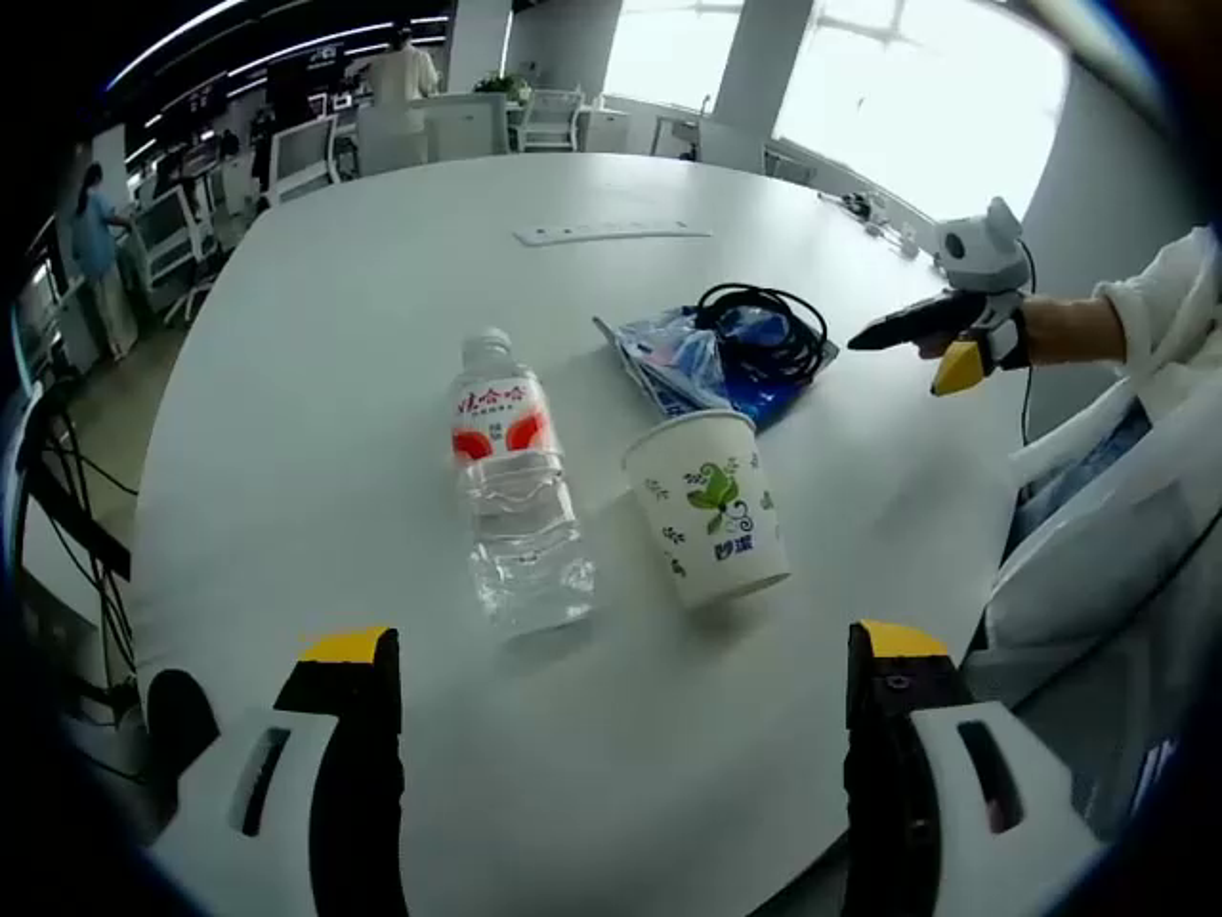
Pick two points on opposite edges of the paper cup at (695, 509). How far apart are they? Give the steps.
Physical size ≈ 5.8 cm
Endpoints: (650, 523), (769, 489)
Apparent size = sqrt((769 - 650)^2 + (523 - 489)^2) = 124 px
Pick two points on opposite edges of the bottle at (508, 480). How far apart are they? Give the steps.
Physical size ≈ 4.6 cm
Endpoints: (462, 494), (561, 466)
Apparent size = sqrt((561 - 462)^2 + (494 - 466)^2) = 103 px
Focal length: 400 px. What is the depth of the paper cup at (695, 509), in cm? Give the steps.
Depth = focal length * physical size / apparent size = 400 * 5.8 / 124 = 18.7 cm
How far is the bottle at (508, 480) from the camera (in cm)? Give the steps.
Depth = focal length * physical size / apparent size = 400 * 4.6 / 103 = 17.9 cm
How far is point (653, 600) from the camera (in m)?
0.196
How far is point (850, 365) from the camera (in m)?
0.383
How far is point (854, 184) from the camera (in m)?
1.789
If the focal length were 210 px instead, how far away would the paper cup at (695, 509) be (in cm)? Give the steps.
Depth = focal length * physical size / apparent size = 210 * 5.8 / 124 = 9.8 cm
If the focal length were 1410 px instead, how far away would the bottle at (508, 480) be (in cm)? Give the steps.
Depth = focal length * physical size / apparent size = 1410 * 4.6 / 103 = 63.0 cm
